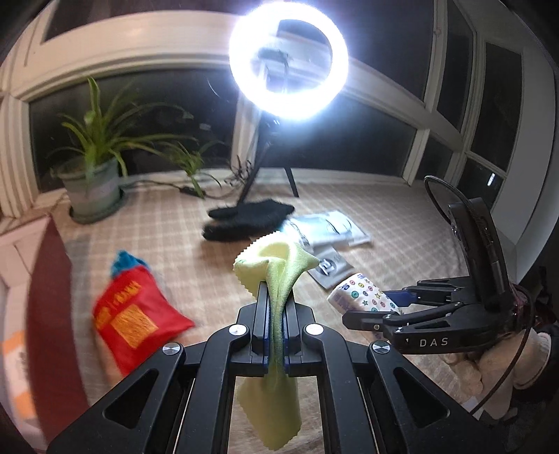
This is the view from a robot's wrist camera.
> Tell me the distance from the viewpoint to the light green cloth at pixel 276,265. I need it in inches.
4.6 inches.
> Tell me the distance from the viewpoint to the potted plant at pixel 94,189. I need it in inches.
11.9 inches.
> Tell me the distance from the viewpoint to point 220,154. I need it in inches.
22.1 inches.
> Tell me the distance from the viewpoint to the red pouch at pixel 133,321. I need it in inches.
6.5 inches.
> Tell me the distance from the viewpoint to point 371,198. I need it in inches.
26.3 inches.
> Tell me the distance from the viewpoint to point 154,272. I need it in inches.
10.9 inches.
